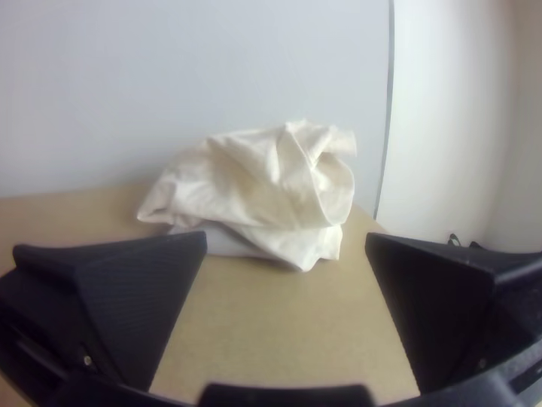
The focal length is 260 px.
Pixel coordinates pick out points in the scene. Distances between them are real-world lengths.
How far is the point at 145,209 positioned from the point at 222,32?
47.0cm

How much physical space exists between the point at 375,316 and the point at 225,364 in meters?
0.146

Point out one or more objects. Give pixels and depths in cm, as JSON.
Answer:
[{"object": "t-shirt", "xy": [251, 182], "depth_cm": 27.5}]

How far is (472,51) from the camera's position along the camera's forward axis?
67.0cm

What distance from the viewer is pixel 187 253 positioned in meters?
0.093

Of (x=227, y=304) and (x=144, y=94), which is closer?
(x=227, y=304)

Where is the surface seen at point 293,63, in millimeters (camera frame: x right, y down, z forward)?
(56, -360, 598)

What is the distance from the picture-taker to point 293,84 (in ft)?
2.049

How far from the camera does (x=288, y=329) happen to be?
22.0 centimetres

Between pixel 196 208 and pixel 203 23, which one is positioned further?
pixel 203 23

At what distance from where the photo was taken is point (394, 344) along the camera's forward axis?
0.189 m

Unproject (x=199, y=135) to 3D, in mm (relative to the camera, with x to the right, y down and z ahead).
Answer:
(-187, -172, 633)

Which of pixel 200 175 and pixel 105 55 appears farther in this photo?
pixel 105 55

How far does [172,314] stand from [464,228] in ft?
4.959

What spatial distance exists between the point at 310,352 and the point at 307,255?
105 millimetres

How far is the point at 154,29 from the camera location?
477 millimetres

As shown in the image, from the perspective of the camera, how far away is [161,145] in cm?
62.1

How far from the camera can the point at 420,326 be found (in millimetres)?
65
